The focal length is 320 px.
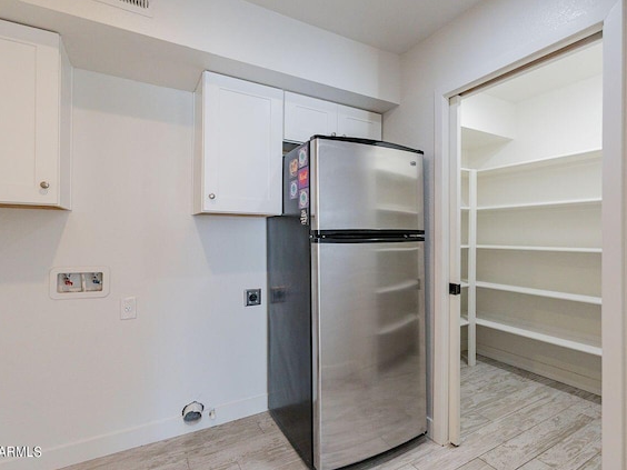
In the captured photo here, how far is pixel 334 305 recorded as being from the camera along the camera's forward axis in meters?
1.65

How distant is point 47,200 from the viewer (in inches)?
57.4

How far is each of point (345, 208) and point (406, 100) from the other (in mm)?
1071

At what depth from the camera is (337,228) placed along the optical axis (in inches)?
65.1

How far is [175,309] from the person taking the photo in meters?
2.01

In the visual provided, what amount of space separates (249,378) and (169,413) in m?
0.51

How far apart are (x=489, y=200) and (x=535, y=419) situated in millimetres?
2088

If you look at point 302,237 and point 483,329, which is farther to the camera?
point 483,329

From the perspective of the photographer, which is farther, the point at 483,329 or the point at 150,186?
the point at 483,329

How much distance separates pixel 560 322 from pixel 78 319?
3.62m

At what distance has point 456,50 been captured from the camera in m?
1.87

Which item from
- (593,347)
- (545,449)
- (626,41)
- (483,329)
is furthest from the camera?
(483,329)

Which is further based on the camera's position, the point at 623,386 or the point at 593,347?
the point at 593,347

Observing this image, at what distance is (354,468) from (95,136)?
232 centimetres

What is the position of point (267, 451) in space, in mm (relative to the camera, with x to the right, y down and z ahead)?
(-263, 1243, 1850)

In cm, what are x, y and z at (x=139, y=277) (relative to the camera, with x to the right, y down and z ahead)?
(-103, 25, 192)

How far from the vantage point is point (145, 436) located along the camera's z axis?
6.27 feet

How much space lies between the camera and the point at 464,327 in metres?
3.42

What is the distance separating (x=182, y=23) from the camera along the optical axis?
1585mm

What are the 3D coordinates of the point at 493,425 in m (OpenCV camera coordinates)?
(1.20, 1.27, 2.13)

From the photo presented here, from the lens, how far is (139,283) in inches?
75.7

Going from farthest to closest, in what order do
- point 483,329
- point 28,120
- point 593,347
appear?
point 483,329, point 593,347, point 28,120

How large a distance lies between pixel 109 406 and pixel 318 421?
1.20 metres
